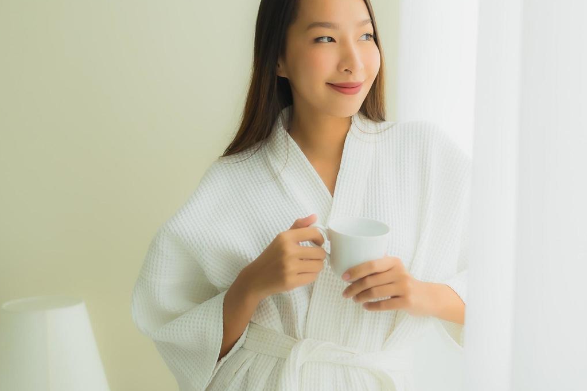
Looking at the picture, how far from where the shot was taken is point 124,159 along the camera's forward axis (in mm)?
1887

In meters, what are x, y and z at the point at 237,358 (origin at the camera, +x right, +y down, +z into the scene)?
(-0.10, 0.29, 1.23)

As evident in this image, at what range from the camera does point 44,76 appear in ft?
6.13

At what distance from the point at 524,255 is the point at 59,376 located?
1315 mm

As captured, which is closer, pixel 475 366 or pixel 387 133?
pixel 475 366

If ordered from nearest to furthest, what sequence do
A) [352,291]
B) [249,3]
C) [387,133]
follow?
[352,291]
[387,133]
[249,3]

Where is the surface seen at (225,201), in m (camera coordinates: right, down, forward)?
(-0.12, 0.01, 1.27)

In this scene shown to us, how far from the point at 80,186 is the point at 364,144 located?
37.5 inches

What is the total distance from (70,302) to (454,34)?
1.18 meters

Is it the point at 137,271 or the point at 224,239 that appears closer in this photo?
the point at 224,239

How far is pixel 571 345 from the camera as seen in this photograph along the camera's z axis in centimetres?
72

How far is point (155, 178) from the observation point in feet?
6.22

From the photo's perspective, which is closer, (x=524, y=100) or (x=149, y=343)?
(x=524, y=100)

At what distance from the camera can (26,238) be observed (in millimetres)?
1920

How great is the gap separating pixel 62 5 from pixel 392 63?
891mm

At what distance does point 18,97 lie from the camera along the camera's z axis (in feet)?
6.16

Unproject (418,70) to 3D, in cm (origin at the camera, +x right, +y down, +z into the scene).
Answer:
(31, -31, 168)

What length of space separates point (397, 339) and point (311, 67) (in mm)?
483

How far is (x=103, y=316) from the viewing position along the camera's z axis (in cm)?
194

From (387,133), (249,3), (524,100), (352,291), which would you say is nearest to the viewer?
(524,100)

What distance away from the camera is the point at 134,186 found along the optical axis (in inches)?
74.6

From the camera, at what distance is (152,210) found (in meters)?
1.90

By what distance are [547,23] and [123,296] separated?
1.49 m
